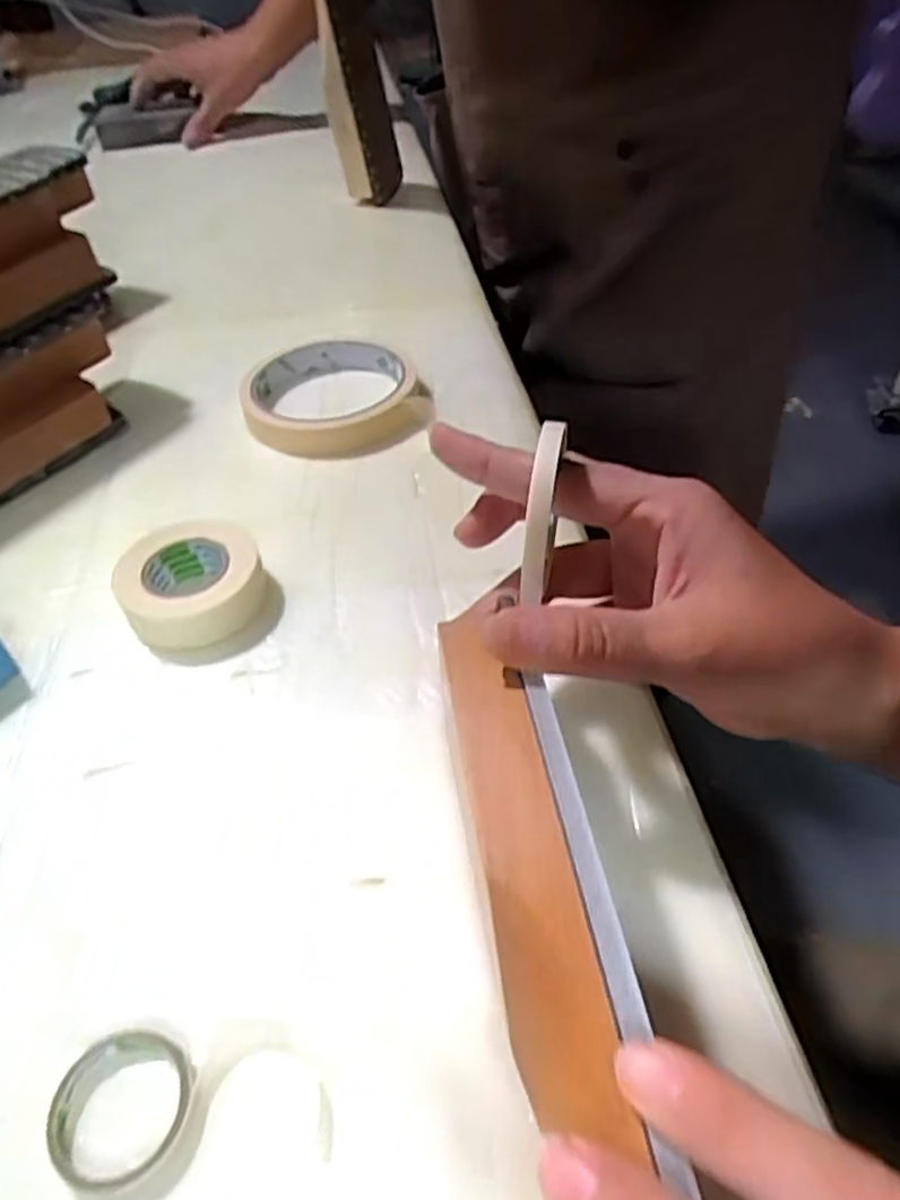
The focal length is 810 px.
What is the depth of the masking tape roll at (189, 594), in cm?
32.3
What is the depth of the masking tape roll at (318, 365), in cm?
42.4
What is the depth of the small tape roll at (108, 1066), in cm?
20.2
